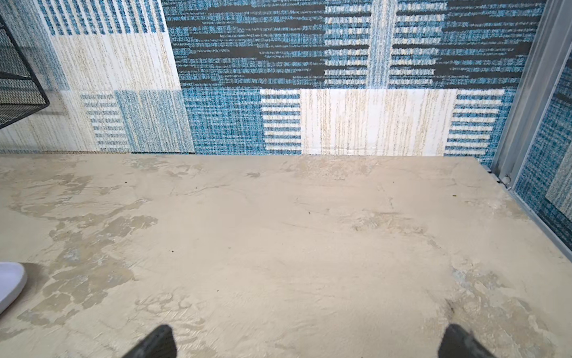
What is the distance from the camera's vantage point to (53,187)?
451 millimetres

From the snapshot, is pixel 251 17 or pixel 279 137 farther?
pixel 279 137

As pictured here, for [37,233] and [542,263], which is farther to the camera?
[37,233]

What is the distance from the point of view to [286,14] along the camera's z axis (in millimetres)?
419

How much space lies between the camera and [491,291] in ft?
0.770

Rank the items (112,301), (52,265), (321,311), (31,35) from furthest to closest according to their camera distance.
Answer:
(31,35)
(52,265)
(112,301)
(321,311)

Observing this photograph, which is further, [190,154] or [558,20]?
[190,154]

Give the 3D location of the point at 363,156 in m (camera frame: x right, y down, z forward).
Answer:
(0.139, -0.037, 0.473)

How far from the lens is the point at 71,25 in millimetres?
486

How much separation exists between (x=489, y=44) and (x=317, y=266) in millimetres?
391

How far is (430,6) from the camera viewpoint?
378mm

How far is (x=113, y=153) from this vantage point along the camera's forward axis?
0.552 meters

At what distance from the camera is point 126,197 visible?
0.415 meters

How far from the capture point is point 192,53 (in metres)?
0.472

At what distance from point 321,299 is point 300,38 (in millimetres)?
358

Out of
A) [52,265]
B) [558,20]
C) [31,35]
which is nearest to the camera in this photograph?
[52,265]

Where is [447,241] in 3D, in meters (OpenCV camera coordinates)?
(0.182, 0.066, 0.290)

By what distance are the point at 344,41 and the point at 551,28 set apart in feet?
0.911

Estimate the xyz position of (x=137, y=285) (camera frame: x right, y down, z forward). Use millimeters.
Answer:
(-144, 98, 278)

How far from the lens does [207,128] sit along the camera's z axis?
52.6 cm

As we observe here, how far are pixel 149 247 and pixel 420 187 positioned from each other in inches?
14.10

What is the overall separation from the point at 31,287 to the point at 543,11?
683 mm

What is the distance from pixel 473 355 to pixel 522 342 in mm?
196
